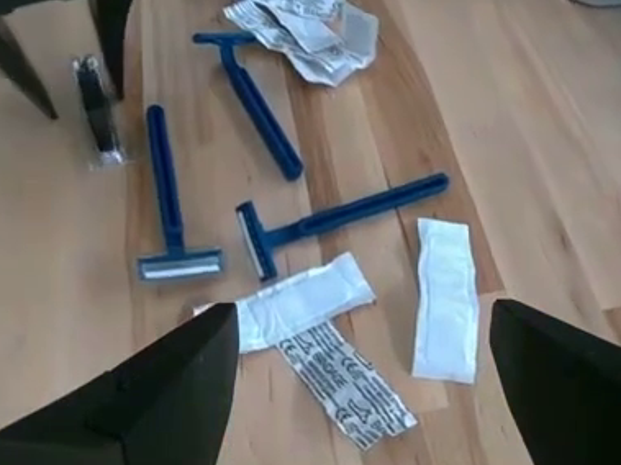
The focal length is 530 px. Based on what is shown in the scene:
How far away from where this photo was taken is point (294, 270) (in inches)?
10.56

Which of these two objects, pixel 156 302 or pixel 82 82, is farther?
pixel 82 82

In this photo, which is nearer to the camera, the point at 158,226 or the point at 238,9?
the point at 158,226

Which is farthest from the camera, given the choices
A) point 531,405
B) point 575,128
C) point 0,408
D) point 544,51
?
point 544,51

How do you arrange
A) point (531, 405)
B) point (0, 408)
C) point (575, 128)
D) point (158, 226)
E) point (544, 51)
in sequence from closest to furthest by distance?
1. point (531, 405)
2. point (0, 408)
3. point (158, 226)
4. point (575, 128)
5. point (544, 51)

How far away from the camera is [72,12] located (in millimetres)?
360

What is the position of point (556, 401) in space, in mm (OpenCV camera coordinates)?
(38, 26, 81)

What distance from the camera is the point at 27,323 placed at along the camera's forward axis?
0.256 meters

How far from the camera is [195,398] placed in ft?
0.260

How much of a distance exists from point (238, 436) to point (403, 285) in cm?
10.5

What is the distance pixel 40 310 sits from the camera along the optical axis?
259 mm

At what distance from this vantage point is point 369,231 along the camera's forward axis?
27.9 cm

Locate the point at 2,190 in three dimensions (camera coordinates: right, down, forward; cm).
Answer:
(-16.8, -2.3, 29.2)

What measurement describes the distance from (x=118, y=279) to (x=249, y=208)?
0.075 metres

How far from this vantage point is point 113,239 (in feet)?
0.910

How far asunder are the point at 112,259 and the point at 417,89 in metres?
0.204

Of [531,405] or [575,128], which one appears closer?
[531,405]

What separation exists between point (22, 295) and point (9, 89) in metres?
0.142

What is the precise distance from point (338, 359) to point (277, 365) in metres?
0.028

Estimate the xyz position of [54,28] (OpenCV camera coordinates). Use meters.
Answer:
(-0.170, -0.136, 0.353)

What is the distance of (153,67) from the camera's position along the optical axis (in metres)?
0.336

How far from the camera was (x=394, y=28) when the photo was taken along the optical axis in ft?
1.160

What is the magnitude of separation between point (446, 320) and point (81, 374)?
0.559 ft
